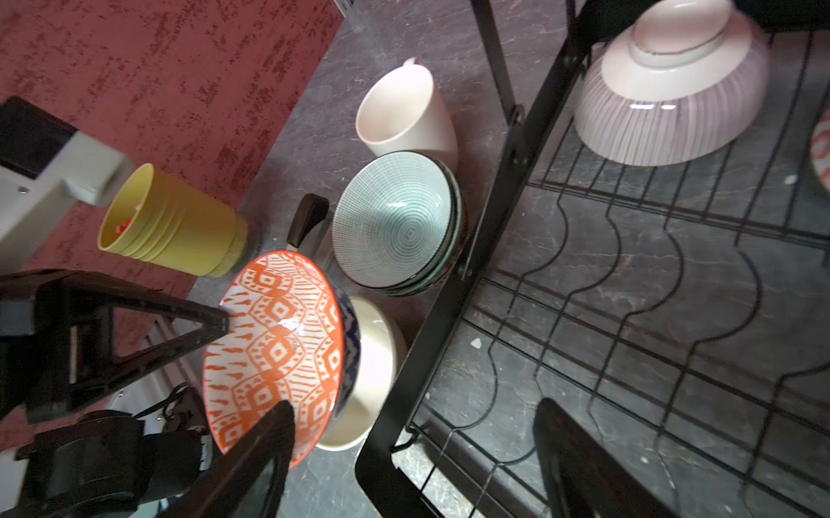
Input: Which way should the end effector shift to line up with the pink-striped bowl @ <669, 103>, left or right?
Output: Right
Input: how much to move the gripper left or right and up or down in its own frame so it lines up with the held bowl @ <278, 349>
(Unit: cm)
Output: 9.4 centimetres to the left, 6.9 centimetres down
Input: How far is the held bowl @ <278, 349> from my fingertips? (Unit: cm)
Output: About 15.4 centimetres
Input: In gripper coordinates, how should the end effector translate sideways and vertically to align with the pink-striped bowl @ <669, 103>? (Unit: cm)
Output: 17.1 centimetres to the right, 8.3 centimetres up
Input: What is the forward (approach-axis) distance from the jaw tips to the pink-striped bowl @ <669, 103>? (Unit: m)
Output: About 0.146 metres
